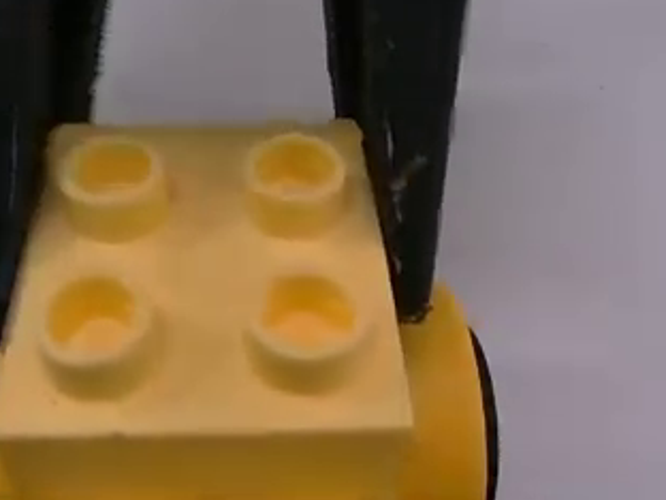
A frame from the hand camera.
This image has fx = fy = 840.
Can you tell if the spot at (299,197) is more than 41 mm away from the camera? Return a boolean.
True
i need the depth for the spot at (109,304)
Answer in millimetres.
74 mm.
I want to know how far the spot at (205,268) is from the camera. Answer in millimetres.
Close to 77 mm.
From this vantage point, how far off is the spot at (609,37) in millimetres?
198 mm from the camera.
Give the depth of the spot at (611,432) relative to the camera. Answer in millimetres.
Maybe 124 mm.
Find the distance between the spot at (423,319) and the camera. Answer in millimetres.
Roughly 92 mm.
The spot at (423,319) from the spot at (609,37), distance in millimetres?
I get 131 mm.
Camera distance of the spot at (193,398) in millimetres?
Estimated at 68 mm.
